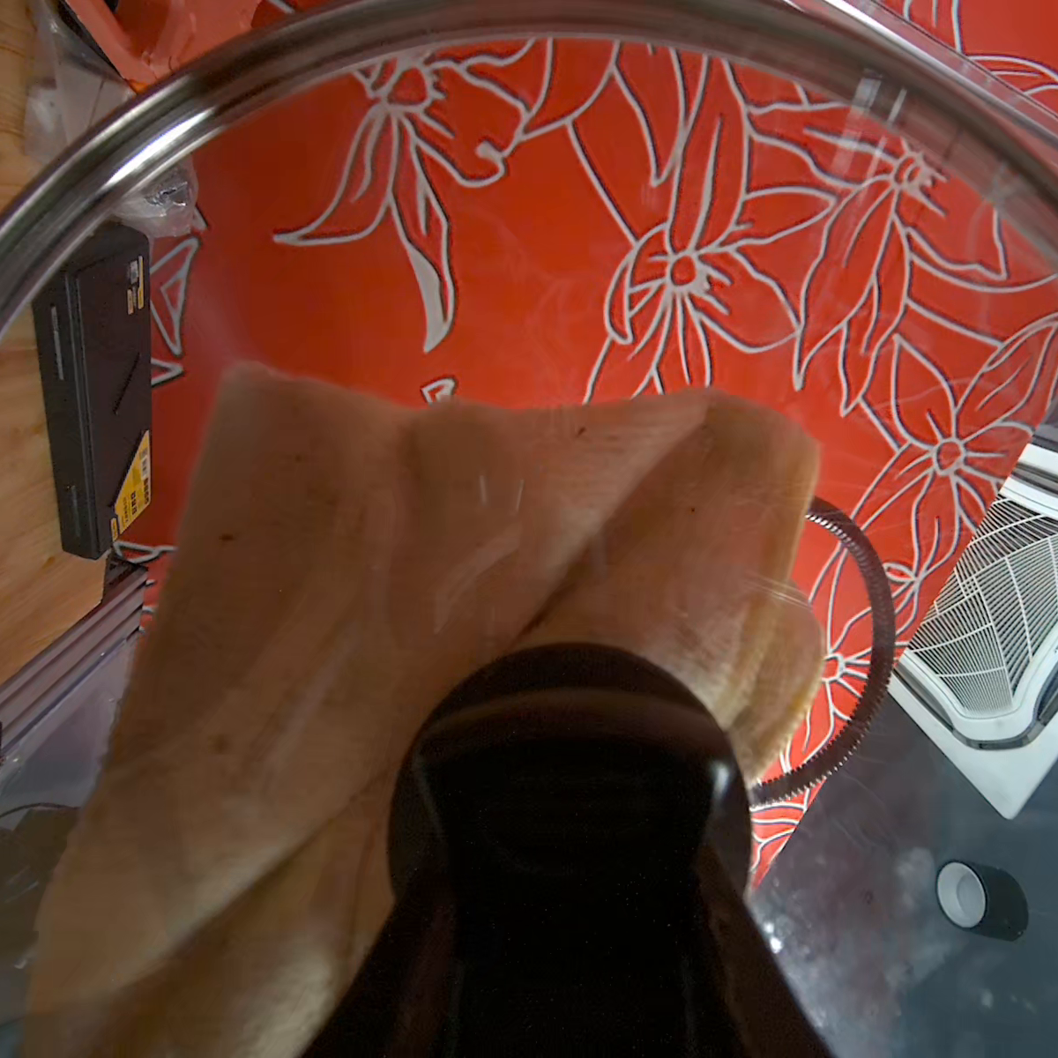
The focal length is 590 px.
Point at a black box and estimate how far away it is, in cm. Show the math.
Location: (93, 302)
Edge pixels: (43, 392), (150, 390)
Span in pixels = √((150 - 43)² + (392 - 390)²) = 107 px
True span ≈ 8.0 cm
Depth = focal length × true span / span in pixels = 590 × 8.0 / 107 = 44.1 cm
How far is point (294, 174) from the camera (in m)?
0.56
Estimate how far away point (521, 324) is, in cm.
61.7
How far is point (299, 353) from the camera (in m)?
0.61
